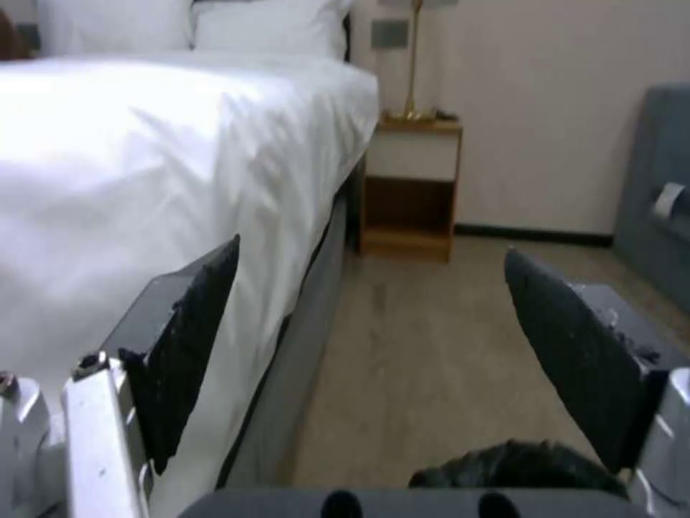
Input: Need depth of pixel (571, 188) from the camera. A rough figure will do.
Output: 174 centimeters.
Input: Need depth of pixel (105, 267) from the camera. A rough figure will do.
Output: 18 centimeters.
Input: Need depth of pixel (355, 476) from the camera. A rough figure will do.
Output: 72 centimeters.
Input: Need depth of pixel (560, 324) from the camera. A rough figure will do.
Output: 10 centimeters.
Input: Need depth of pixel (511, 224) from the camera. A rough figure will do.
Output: 183 centimeters.
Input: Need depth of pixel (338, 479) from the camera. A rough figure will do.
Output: 71 centimeters.
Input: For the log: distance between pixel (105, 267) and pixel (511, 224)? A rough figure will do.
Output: 193 centimeters.
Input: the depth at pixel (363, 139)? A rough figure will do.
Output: 120 centimeters.
